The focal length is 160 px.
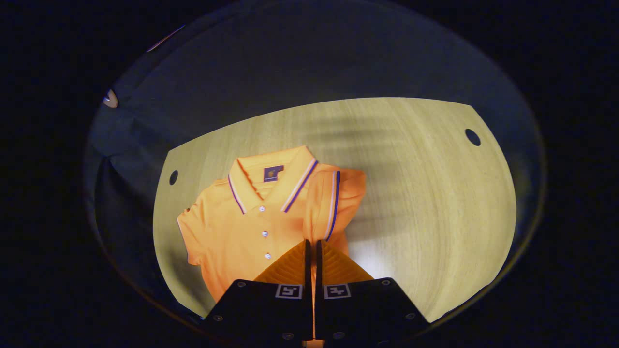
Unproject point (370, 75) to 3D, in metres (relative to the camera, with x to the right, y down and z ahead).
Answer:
(0.117, -0.229, 0.224)

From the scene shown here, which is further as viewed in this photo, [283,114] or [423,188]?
[283,114]

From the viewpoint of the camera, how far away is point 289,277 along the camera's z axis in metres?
0.08

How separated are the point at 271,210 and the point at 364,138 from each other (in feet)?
0.68

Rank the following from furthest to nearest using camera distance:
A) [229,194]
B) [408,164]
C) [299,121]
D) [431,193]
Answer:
[299,121]
[229,194]
[408,164]
[431,193]

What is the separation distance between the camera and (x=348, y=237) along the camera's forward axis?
193 millimetres

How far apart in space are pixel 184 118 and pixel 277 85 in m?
0.26

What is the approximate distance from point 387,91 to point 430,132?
0.14 metres

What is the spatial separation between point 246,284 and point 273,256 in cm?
15.6

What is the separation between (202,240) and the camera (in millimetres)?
235

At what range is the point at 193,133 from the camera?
0.35 m

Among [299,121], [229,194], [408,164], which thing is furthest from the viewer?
[299,121]

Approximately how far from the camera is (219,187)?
26.8 centimetres

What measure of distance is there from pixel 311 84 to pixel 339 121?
4.12 inches

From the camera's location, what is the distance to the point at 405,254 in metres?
0.16

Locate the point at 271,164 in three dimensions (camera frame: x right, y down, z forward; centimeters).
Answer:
(-6.9, -2.7, 26.7)

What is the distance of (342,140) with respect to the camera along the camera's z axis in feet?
0.86

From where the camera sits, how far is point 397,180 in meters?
0.21

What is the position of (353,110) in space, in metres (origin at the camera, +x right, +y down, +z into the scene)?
(0.089, -0.159, 0.288)

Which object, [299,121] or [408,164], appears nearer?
[408,164]

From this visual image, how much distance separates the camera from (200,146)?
349mm

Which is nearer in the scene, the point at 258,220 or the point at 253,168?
the point at 258,220

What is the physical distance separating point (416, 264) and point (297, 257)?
179mm
